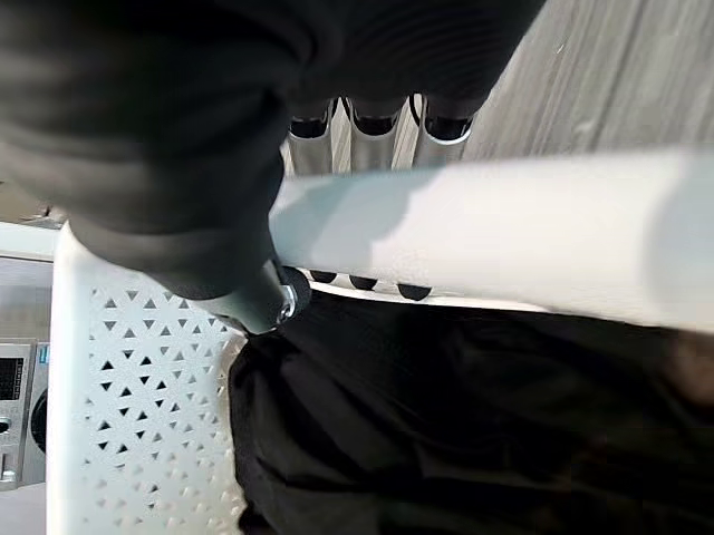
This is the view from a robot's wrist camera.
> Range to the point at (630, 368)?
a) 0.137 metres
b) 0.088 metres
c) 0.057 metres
a) 0.137 metres
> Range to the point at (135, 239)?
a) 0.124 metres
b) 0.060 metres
b) 0.060 metres
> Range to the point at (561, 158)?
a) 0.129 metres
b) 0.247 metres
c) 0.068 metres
c) 0.068 metres
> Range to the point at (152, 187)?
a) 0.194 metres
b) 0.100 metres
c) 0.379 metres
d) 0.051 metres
d) 0.051 metres
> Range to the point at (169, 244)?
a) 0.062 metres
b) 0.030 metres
a) 0.062 metres
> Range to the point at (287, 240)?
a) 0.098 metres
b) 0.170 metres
a) 0.098 metres
